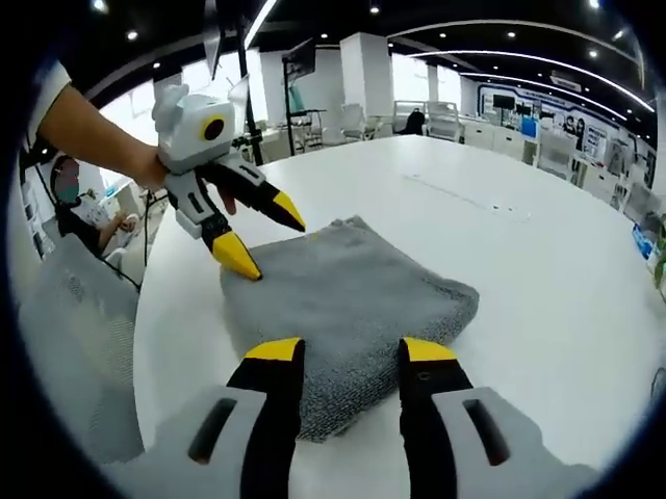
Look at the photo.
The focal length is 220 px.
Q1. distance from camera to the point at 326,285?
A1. ~17.8 cm

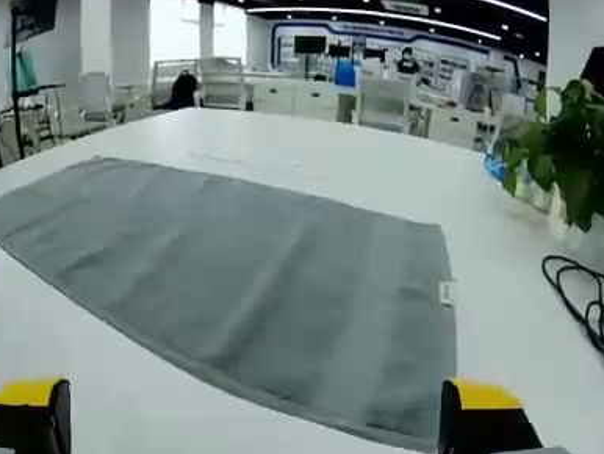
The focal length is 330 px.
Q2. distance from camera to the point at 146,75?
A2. ~421.8 cm

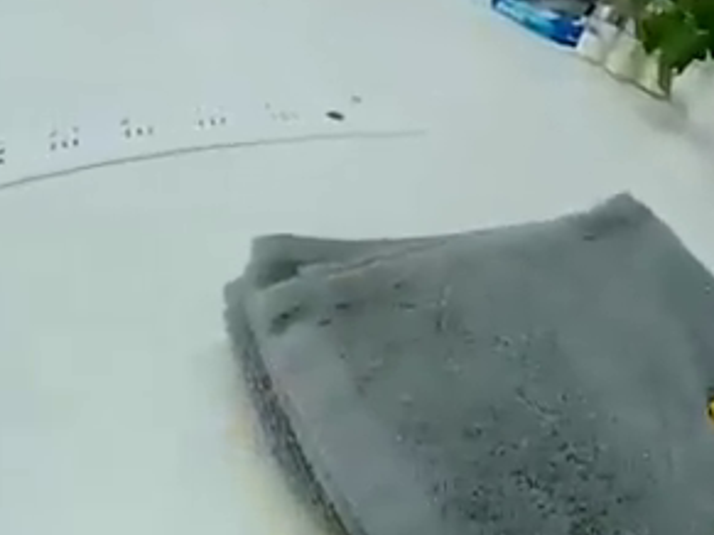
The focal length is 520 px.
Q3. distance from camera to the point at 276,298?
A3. ~13.9 cm

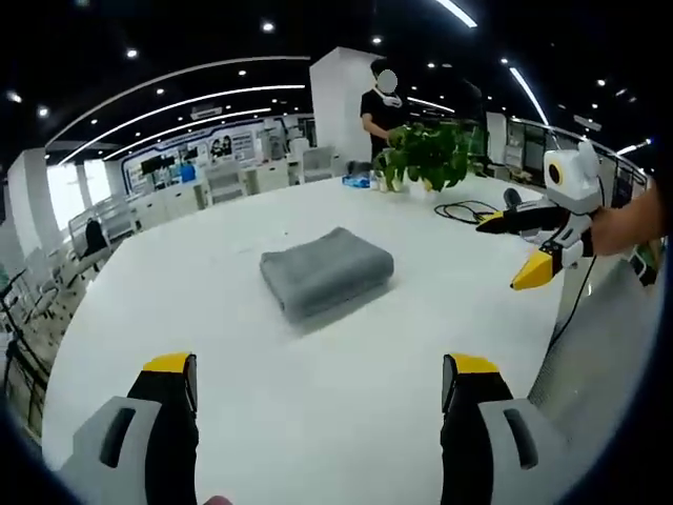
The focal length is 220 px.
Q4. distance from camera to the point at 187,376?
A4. ~7.6 cm

